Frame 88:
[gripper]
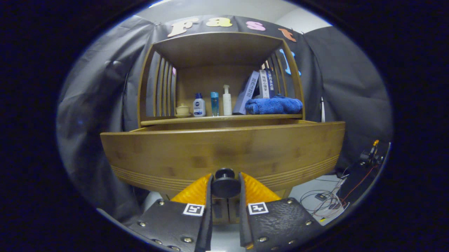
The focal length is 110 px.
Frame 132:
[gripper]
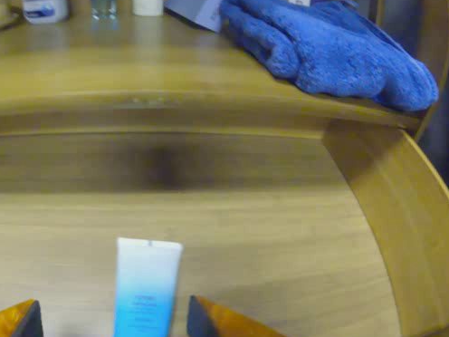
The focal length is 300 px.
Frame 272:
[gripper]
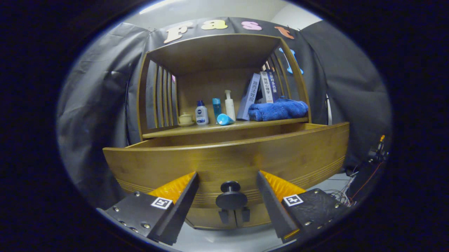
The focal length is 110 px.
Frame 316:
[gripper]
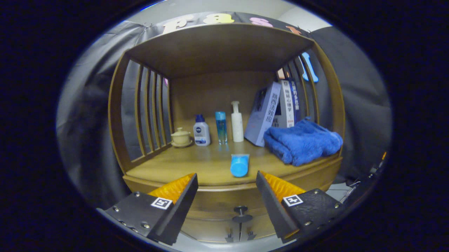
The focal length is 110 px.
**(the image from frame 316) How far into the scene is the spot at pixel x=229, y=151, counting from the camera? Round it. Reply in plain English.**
It's roughly 35cm from the lens.

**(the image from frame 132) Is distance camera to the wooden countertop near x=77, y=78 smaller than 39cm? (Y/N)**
Y

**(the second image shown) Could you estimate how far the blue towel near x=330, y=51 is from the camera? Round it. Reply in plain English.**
The camera is 19cm from the blue towel near x=330, y=51.

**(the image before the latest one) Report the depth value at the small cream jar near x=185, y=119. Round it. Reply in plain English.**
I'd say 54cm.

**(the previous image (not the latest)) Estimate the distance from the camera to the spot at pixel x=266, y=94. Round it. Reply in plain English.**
46cm or so.

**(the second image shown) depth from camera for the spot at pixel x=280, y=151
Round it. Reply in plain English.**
Around 35cm.

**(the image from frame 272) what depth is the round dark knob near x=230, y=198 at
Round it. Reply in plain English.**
Approximately 11cm.

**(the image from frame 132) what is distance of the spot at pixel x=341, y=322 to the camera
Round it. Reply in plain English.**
Its depth is about 20cm.

